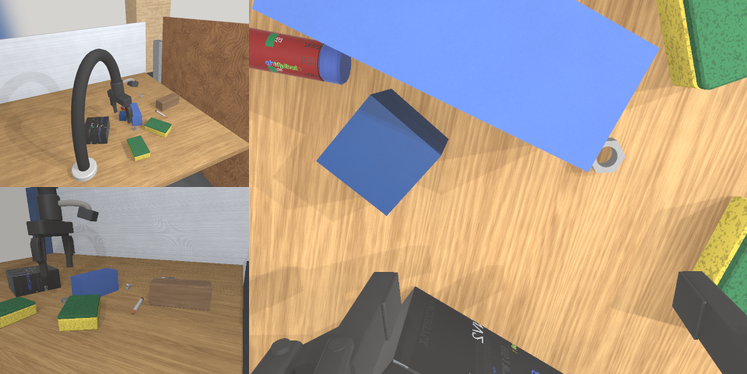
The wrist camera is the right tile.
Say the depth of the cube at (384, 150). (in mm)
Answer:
About 155 millimeters.
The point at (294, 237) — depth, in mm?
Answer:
About 203 millimeters.
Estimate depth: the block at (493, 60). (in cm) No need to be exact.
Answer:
About 12 centimeters.
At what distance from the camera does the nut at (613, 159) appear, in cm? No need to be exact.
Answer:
About 19 centimeters.
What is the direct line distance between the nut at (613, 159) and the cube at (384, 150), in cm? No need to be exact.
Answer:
About 11 centimeters.
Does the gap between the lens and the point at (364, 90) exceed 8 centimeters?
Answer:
Yes.
